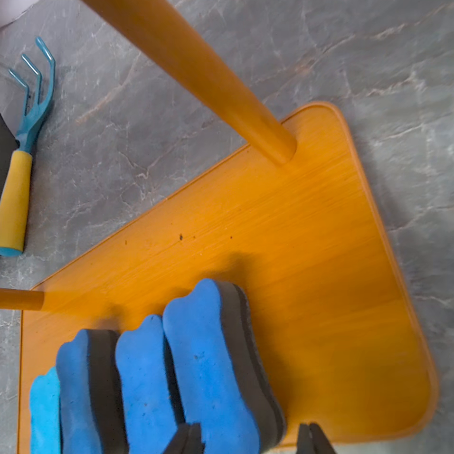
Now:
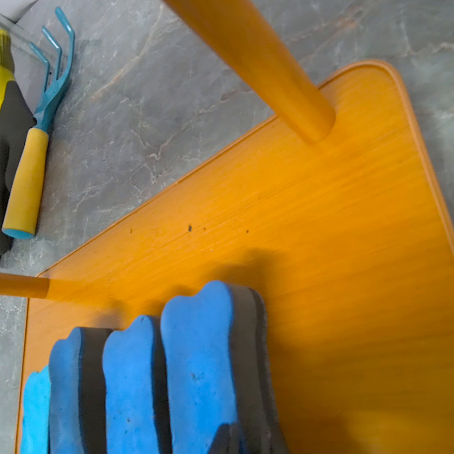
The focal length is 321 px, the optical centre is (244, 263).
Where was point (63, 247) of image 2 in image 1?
[54, 262]
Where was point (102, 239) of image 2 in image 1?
[97, 251]
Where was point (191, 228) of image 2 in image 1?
[182, 237]
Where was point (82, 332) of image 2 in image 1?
[89, 333]
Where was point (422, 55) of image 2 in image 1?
[359, 97]
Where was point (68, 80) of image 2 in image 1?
[51, 105]
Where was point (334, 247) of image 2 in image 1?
[300, 246]
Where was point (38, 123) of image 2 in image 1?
[21, 145]
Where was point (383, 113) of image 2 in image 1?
[332, 142]
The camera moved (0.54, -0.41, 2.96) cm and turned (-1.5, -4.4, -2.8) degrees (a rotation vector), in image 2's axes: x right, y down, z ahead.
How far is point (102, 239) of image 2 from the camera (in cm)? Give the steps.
Same point in image 1: (97, 251)
Lens distortion: small
Without the rotation = (97, 251) rotated by (1.5, 4.4, 2.8) degrees = (127, 237)
Parallax in x = 127 − 102 = 25 px
Pixels from centre = 127 − 244 = -117 px
Depth = (focal length × move right − pixels from centre × move ahead) / parallax = (321 × 0.54 − (-117) × 2.96) / 25 = (173.34 − (-346.32)) / 25 = 519.66 / 25 = 20.8 cm
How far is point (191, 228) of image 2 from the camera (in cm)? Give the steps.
Same point in image 1: (182, 237)
Lens distortion: small
Without the rotation = (182, 237) rotated by (1.5, 4.4, 2.8) degrees = (209, 226)
Parallax in x = 209 − 191 = 18 px
Pixels from centre = 209 − 244 = -35 px
Depth = (focal length × move right − pixels from centre × move ahead) / parallax = (321 × 0.54 − (-35) × 2.96) / 18 = (173.34 − (-103.6)) / 18 = 276.94 / 18 = 15.4 cm
